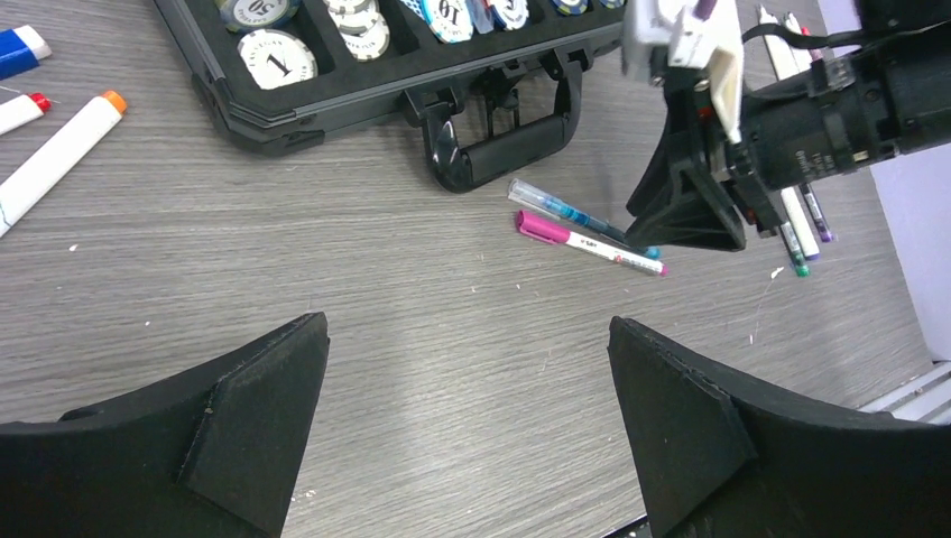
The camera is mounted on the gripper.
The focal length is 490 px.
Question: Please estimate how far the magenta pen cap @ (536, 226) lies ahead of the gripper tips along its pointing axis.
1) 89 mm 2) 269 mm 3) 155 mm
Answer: 3)

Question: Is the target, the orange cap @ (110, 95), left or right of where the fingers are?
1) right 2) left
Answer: 2)

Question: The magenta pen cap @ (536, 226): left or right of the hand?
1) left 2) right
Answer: 2)

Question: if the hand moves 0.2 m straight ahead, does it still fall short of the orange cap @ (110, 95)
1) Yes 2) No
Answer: 2)

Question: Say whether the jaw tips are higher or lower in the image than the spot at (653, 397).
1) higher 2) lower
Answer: 1)

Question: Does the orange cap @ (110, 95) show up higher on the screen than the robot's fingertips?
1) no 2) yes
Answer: 2)

